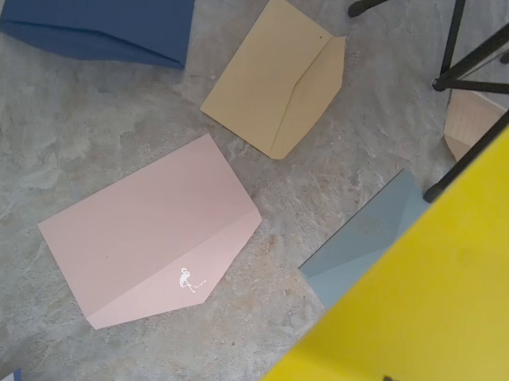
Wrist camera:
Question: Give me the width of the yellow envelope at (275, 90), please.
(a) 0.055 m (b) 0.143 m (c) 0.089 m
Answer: (b) 0.143 m

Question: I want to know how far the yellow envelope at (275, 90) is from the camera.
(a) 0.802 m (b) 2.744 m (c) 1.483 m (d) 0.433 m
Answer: (d) 0.433 m

